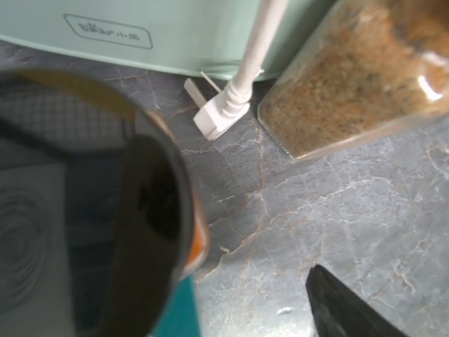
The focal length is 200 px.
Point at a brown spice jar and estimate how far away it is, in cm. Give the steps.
Position in the image: (393, 56)
Edge pixels: (322, 23), (421, 123)
Size in pixels = √((421 − 322)² + (123 − 23)²) = 141 px
Physical size ≈ 4.6 cm
Distance = focal length × physical size / size in pixels = 200 × 4.6 / 141 = 6.5 cm
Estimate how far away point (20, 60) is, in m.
0.131
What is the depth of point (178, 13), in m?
0.083
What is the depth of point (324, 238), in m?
0.139
